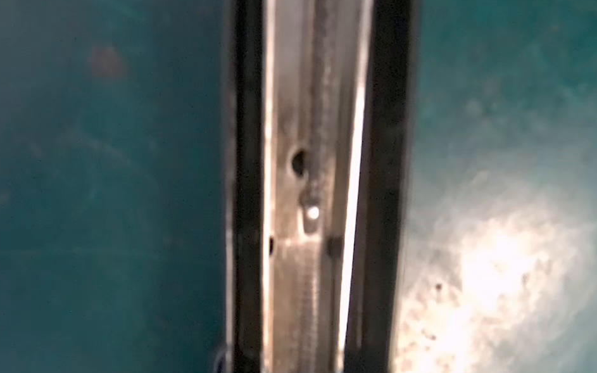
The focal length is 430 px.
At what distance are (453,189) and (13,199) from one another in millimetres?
82

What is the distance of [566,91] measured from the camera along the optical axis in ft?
0.268

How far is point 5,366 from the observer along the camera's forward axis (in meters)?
0.078

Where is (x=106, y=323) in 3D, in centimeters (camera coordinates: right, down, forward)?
(-3.8, 2.6, 7.9)

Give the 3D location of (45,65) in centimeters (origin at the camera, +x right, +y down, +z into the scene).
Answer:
(-4.4, -1.9, 7.6)

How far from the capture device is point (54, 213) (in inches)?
3.04

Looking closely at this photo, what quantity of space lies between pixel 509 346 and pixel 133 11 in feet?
0.298

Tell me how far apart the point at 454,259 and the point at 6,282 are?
87 millimetres

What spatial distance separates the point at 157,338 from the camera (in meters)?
0.080

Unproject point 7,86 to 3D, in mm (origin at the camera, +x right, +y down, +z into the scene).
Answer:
(-51, -16, 76)

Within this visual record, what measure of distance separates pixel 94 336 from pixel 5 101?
0.043m

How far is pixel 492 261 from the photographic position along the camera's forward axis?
3.26 inches

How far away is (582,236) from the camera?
0.083 metres

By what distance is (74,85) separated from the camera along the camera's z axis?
0.251 ft

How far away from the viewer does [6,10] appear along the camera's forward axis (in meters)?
0.075

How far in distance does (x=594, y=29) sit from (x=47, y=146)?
3.79 inches

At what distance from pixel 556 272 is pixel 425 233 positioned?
0.026 metres

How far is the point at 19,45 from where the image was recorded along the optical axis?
7.6 cm
